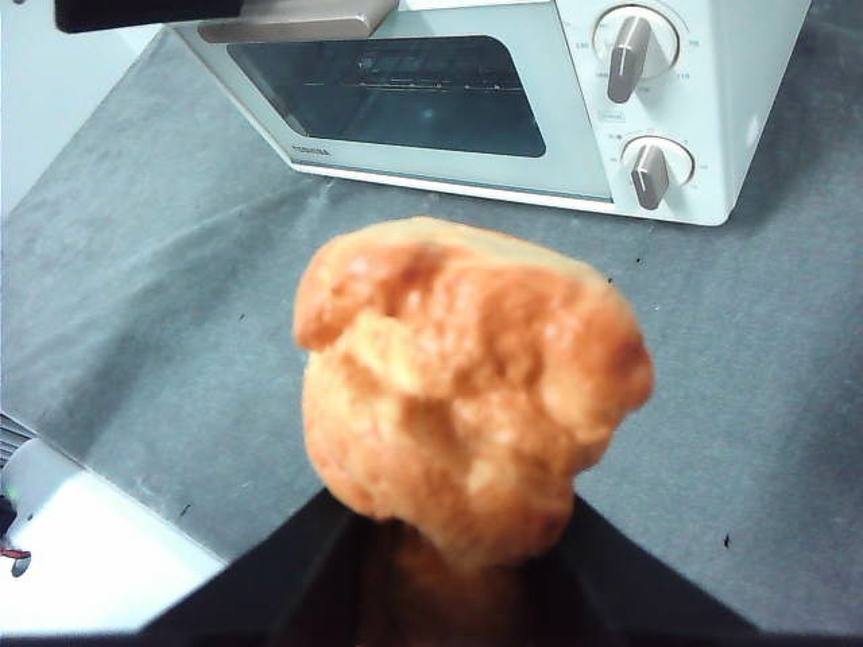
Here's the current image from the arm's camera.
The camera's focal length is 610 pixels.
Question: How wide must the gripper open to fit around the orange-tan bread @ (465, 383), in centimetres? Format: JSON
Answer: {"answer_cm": 4.8}

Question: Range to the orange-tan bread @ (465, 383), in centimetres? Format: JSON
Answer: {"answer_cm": 7.8}

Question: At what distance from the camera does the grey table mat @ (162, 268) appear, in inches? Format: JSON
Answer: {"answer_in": 23.3}

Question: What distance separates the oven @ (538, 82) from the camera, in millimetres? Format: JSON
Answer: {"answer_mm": 311}

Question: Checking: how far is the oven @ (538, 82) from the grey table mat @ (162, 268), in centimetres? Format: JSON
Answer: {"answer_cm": 43.3}

